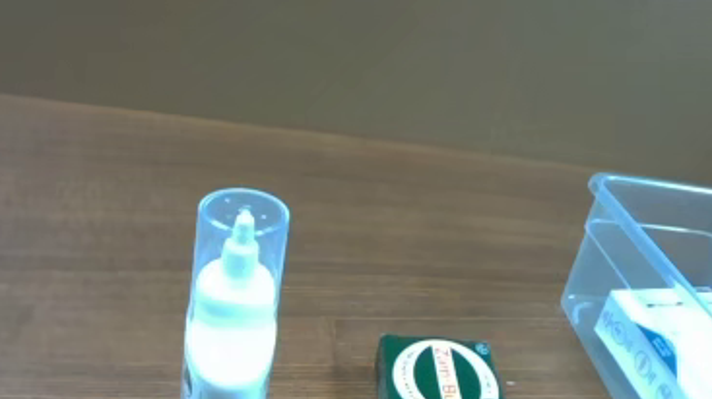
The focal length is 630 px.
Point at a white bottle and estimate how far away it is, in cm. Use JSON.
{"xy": [245, 217], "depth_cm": 20.3}
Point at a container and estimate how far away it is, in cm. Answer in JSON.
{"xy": [681, 237], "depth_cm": 44.9}
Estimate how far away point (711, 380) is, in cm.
32.1
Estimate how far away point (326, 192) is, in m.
0.514
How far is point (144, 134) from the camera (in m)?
0.525
